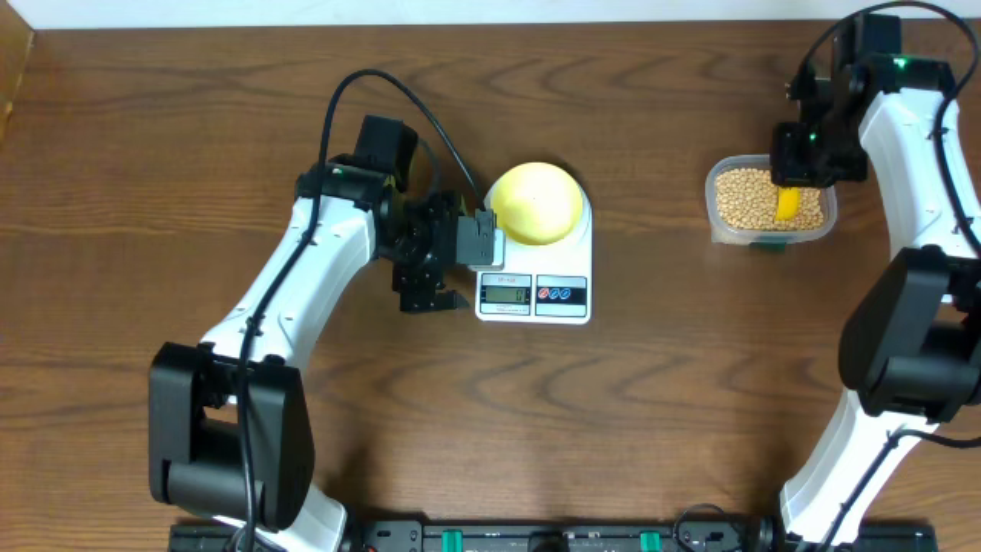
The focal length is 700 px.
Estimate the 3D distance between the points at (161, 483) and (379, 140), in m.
0.36
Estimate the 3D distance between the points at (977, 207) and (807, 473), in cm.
28.3
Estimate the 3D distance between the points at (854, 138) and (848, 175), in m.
0.11
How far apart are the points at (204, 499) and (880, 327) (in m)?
0.48
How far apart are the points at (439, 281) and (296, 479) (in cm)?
30.1
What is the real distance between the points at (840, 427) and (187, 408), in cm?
51.5
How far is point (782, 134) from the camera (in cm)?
78.8
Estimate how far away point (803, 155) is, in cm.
77.0
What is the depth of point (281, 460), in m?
0.45
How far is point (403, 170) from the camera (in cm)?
69.6
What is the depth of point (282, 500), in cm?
46.3
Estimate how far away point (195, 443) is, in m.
0.47
